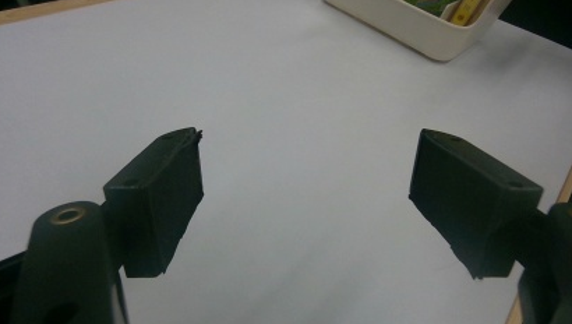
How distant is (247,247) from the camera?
0.193 m

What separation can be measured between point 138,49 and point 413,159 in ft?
0.980

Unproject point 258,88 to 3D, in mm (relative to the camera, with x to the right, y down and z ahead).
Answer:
(-27, -73, 302)

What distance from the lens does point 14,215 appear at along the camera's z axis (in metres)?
0.188

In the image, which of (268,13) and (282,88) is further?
(268,13)

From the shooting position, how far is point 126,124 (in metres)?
0.249

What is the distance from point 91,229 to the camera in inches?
2.61

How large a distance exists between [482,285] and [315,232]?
0.114 m

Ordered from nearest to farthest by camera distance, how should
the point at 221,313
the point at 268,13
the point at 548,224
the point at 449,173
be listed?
the point at 548,224 → the point at 449,173 → the point at 221,313 → the point at 268,13

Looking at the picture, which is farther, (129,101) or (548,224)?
(129,101)

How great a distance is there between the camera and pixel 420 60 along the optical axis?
1.234 ft

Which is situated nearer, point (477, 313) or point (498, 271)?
point (498, 271)

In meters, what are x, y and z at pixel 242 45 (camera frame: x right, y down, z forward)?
(-0.051, -0.135, 0.349)

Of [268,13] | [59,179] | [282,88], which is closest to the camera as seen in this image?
[59,179]

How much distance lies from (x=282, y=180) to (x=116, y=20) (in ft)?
0.967

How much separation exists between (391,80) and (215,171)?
0.229 metres

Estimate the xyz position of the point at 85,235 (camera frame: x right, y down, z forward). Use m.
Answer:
(-0.043, 0.016, 0.065)

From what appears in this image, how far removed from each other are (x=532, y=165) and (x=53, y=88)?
441mm

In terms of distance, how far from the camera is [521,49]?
43.1 cm

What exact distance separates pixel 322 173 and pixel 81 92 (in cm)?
22.4

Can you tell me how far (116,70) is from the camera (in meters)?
0.293

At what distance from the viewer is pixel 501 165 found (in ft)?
0.271

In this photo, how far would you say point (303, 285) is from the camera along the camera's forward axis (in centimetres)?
18.2
